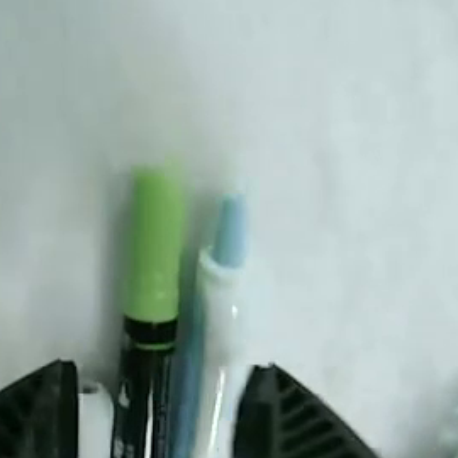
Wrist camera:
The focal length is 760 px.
For this image, determine the depth of the green cap at (156, 221). I need it in centimetres. Leave out the unit.
15
Need to know how long the green cap at (156, 221) is before moving on. I need it in centimetres. Leave out the unit.
3
Teleop here, how wide is the green cap at (156, 221) so I can set the jaws, in centimetres? Leave out the unit.
1
Estimate depth: the green marker. I need it in centimetres. Leave out the unit.
15
Estimate how far the light blue pen at (214, 370) lies from the green cap at (156, 221) in the physical scene. I need it in centimetres. Leave out the unit.
3
how far away is the light blue pen from the camera in this shot
I need it in centimetres. Leave out the unit.
16
